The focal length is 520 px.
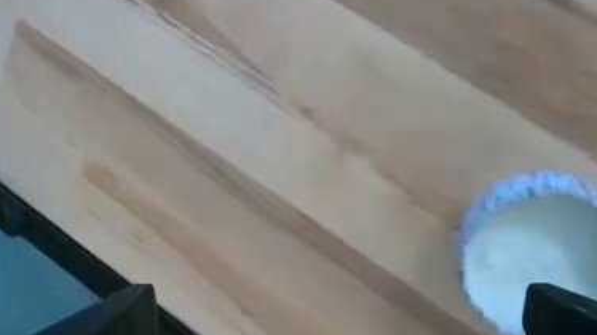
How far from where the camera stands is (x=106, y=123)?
28.3 centimetres

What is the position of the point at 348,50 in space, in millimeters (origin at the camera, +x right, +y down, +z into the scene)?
(22, -50, 231)

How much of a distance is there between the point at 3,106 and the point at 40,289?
140.1 cm

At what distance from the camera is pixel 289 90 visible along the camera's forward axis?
0.243 m

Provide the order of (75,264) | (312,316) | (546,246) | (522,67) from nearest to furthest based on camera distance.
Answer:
(546,246)
(522,67)
(312,316)
(75,264)

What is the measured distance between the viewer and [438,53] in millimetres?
218

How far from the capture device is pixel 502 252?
188 millimetres

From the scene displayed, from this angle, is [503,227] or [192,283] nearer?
[503,227]

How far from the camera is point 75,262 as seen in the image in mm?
307

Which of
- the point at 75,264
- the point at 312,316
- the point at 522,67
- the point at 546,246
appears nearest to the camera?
the point at 546,246

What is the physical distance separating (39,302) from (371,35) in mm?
1599

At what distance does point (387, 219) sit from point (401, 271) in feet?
0.085

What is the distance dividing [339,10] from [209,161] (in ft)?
0.315

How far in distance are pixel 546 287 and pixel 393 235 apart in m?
0.137

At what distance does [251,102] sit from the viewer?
25.1cm

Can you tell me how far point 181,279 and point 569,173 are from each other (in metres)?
0.199

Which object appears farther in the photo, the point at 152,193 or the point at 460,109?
the point at 152,193

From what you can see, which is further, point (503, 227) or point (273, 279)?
point (273, 279)

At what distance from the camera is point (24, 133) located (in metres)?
0.304

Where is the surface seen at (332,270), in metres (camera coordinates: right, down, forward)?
(0.017, 0.051, 0.250)

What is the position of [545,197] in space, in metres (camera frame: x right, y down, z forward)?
(0.088, 0.011, 0.183)

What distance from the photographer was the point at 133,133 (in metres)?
0.277

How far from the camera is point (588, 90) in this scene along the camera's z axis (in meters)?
0.201
